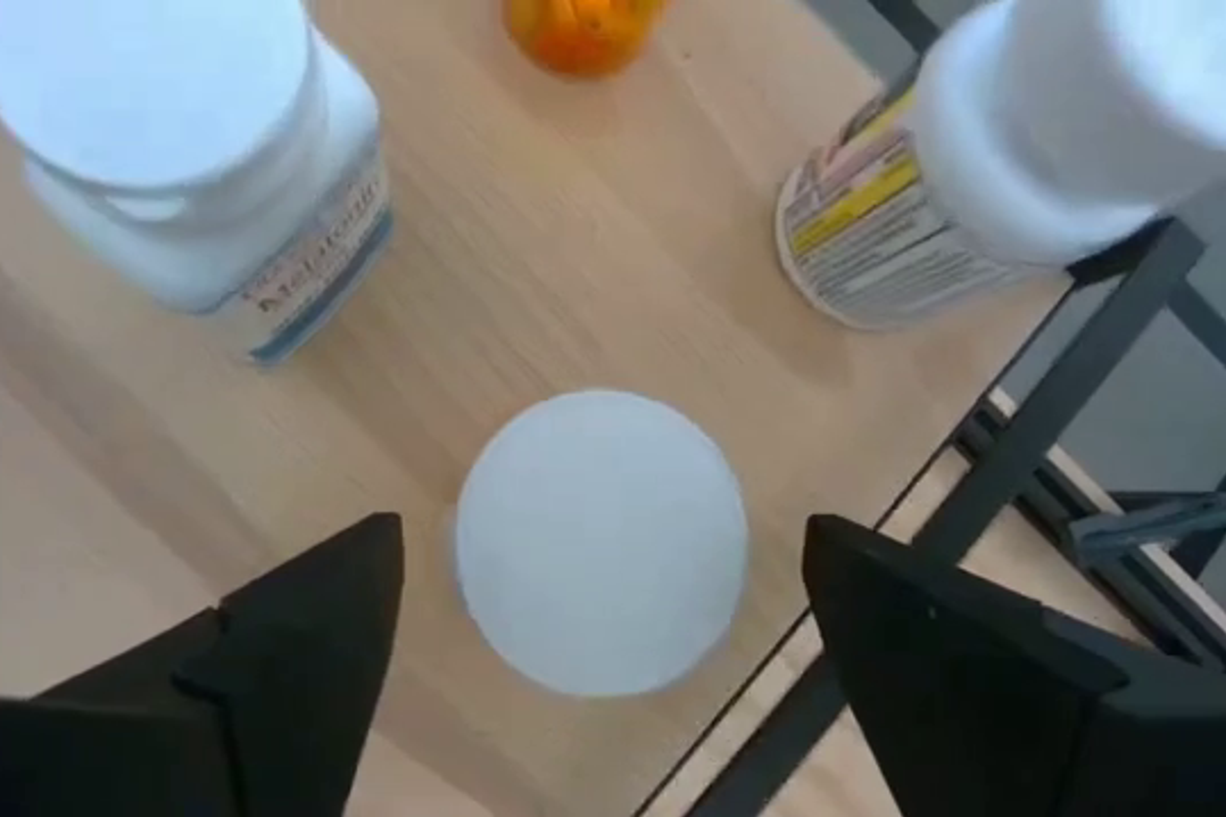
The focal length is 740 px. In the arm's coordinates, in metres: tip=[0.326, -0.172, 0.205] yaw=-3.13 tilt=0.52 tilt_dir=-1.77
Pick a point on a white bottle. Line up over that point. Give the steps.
White bottle: pixel (185, 137)
Going straight down, the gripper lands at: (616, 542)
Offset right in the picture ≈ -0.057 m
Offset up in the picture ≈ 0.048 m
Picture right, in the arm's axes = (cos(yaw), sin(yaw)) = (cos(-3.13), sin(-3.13)) = (-1.000, -0.012)
Picture up, in the arm's axes = (-sin(yaw), cos(yaw)) = (0.012, -1.000)
Move = offset right × picture right + offset up × picture up = -0.057 × (-1.000, -0.012) + 0.048 × (0.012, -1.000) = (0.058, -0.047) m
Goal = tip + move = (0.326, -0.172) + (0.058, -0.047) = (0.384, -0.219) m
Distance to move = √(0.058² + (-0.047)²) = 0.075 m
Lined up before moving (within 0.02 m)? 0.075 ≥ 0.02, so no
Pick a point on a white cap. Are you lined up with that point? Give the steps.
White cap: pixel (601, 490)
Going straight down, the gripper lands at: (616, 542)
Offset right in the picture ≈ -0.003 m
Offset up in the picture ≈ 0.007 m
Picture right, in the arm's axes = (cos(yaw), sin(yaw)) = (cos(-3.13), sin(-3.13)) = (-1.000, -0.012)
Picture up, in the arm's axes = (-sin(yaw), cos(yaw)) = (0.012, -1.000)
Move = offset right × picture right + offset up × picture up = -0.003 × (-1.000, -0.012) + 0.007 × (0.012, -1.000) = (0.003, -0.007) m
Goal = tip + move = (0.326, -0.172) + (0.003, -0.007) = (0.329, -0.179) m
Distance to move = √(0.003² + (-0.007)²) = 0.008 m
Lined up (within 0.02 m)? 0.008 < 0.02, so yes
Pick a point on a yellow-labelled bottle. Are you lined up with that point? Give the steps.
Yellow-labelled bottle: pixel (970, 171)
Going straight down, the gripper lands at: (616, 542)
Offset right in the picture ≈ 0.064 m
Offset up in the picture ≈ 0.063 m
Picture right, in the arm's axes = (cos(yaw), sin(yaw)) = (cos(-3.13), sin(-3.13)) = (-1.000, -0.012)
Picture up, in the arm's axes = (-sin(yaw), cos(yaw)) = (0.012, -1.000)
Move = offset right × picture right + offset up × picture up = 0.064 × (-1.000, -0.012) + 0.063 × (0.012, -1.000) = (-0.063, -0.064) m
Goal = tip + move = (0.326, -0.172) + (-0.063, -0.064) = (0.263, -0.236) m
Distance to move = √((-0.063)² + (-0.064)²) = 0.090 m
Lined up (within 0.02 m)? 0.090 ≥ 0.02, so no
